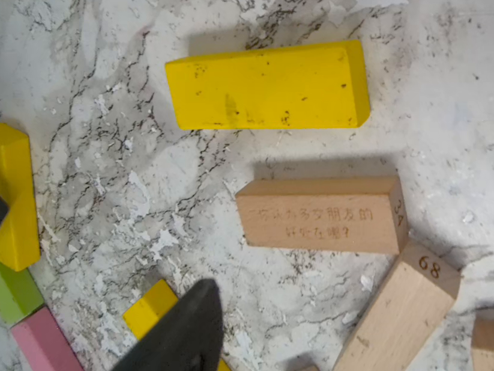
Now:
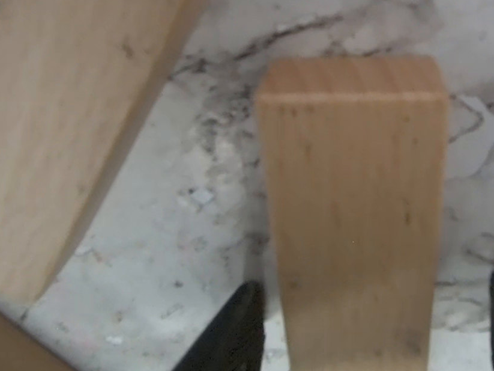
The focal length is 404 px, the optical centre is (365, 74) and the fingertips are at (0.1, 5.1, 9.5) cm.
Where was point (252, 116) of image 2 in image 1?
[465, 340]
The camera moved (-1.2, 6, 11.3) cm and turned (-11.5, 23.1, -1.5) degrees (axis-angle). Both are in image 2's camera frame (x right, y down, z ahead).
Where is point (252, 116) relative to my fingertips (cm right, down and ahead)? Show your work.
Match in image 1: (465, 340)
Lens distortion: small, but non-square pixels can throw off triangulation
Depth by eye ~ 7.6 cm
Right of the camera = (x - centre x) * depth / focal length = (252 - 365) * 7.6 / 404 = -2.1 cm
Down from the camera = (y - centre y) * depth / focal length = (116 - 74) * 7.6 / 404 = 0.8 cm
From the fingertips = (right, down, depth) - fingertips = (-2.1, 0.8, 7.6) - (0.1, 5.1, 9.5) = (-2.2, -4.3, -1.9) cm
If I closed now, would that point be between the fingertips? no
